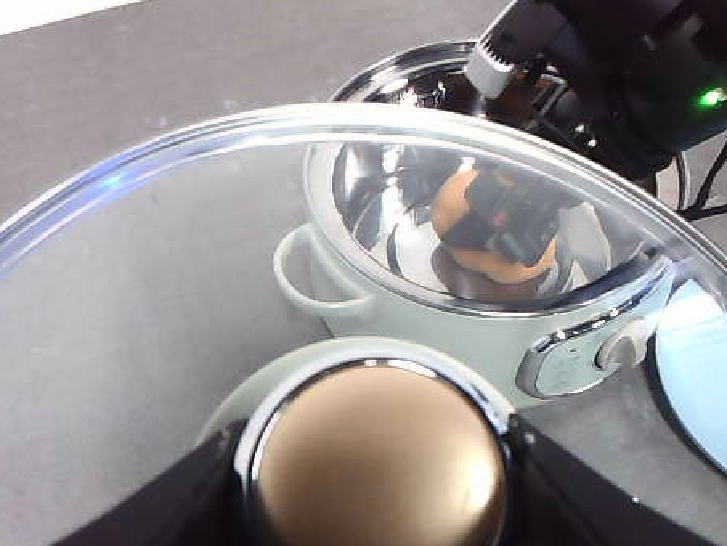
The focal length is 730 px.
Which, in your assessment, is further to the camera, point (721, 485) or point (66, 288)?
point (66, 288)

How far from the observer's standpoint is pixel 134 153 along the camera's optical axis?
0.167 meters

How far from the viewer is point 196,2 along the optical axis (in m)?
0.812

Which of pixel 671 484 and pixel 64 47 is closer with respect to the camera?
pixel 671 484

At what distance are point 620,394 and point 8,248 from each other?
17.30 inches

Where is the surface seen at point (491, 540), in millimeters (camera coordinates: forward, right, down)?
(102, 18, 38)

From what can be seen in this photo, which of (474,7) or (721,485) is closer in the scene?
(721,485)

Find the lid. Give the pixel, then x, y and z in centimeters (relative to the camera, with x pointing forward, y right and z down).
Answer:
[92, 275], at (59.1, -21.8, 0.2)

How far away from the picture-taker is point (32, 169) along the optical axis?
0.669 meters

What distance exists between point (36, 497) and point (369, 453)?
451 millimetres

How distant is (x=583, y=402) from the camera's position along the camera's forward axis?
502 mm

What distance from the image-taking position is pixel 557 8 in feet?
1.117

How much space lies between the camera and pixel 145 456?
49.5cm

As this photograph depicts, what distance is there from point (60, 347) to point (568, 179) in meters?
0.469

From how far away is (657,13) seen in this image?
0.315 m

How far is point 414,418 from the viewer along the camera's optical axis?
10.6cm

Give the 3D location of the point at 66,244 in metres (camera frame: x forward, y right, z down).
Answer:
(0.611, -0.246, -0.023)

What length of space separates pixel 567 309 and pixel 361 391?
0.304m
